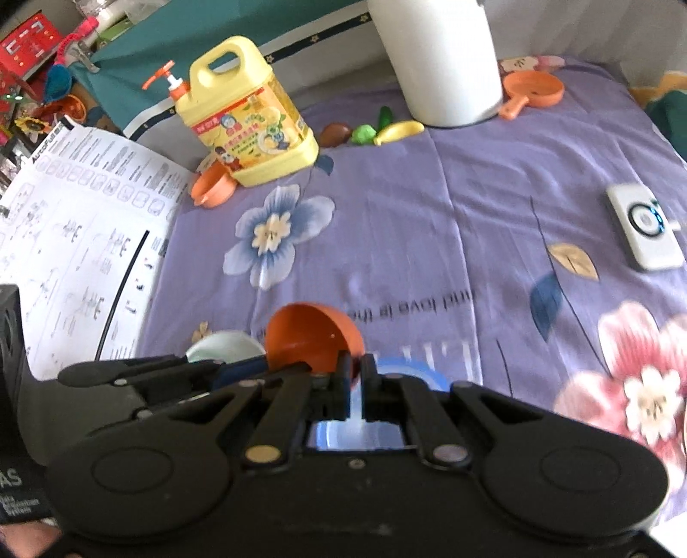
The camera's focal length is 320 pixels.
Relative to the camera, is the spot at <202, 109> farther off than the spot at <211, 227>? Answer in JSON.

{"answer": false}

I'm checking: the spot at <417, 86> further than 30 centimeters from the camera? Answer in JSON.

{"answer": true}

Okay, the spot at <596, 158> versus the spot at <307, 86>: which one's closer to the camera? Answer in JSON.

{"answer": "spot at <596, 158>"}

What's the distance from my viewpoint to the spot at <250, 225> in cm? Answer in JSON.

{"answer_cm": 44.6}

Depth to the spot at <501, 92>, please. Report lengths in cm. Answer in JSON.

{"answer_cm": 35.8}

Distance from the spot at <501, 92> to the spot at <250, 225> in cm? Answer in JSON.

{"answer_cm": 41.7}

In the actual world, the spot at <417, 86> is how far from the spot at <596, 158> in cm? Answer in JSON.

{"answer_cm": 24.2}

I want to know how far the spot at <202, 109> is from the spot at <307, 86>. Report lengths in cm. Answer in JSON.

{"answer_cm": 21.6}

